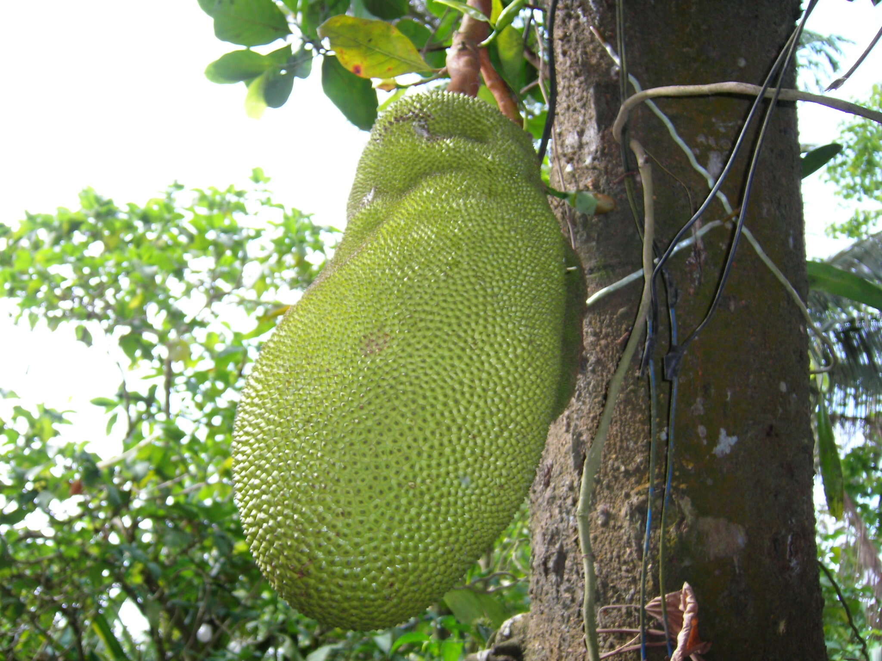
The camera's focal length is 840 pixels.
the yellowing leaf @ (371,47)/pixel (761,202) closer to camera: Pixel (761,202).
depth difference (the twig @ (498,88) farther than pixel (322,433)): 10.7 in.
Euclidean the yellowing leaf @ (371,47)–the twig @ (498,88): 5.0 in.
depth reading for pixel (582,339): 26.9 in.
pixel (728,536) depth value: 23.4 in.
